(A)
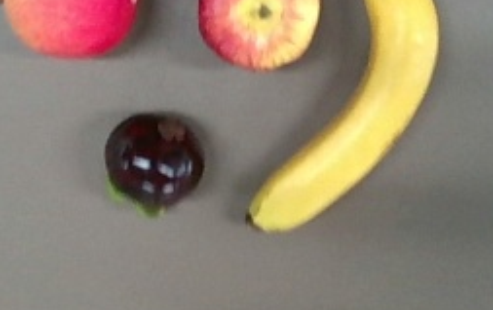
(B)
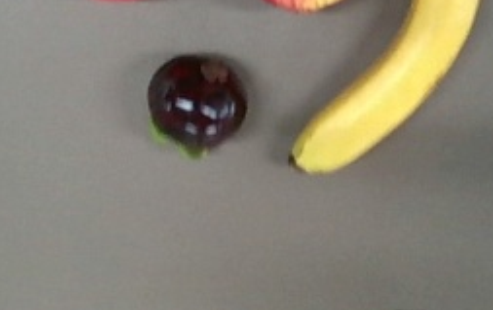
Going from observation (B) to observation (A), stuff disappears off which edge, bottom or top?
Bottom
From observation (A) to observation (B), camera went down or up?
Down
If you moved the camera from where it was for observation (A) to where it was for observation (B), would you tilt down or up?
Down
